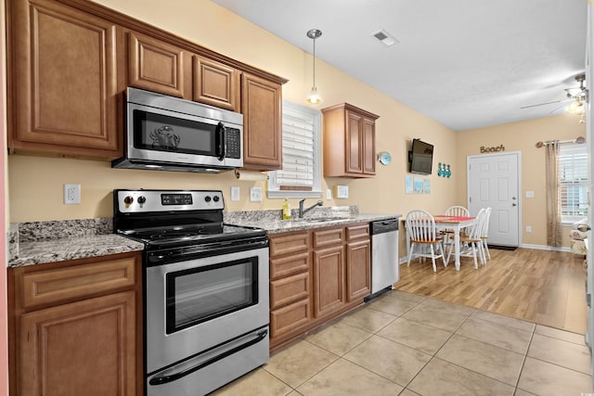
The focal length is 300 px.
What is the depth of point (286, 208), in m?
2.90
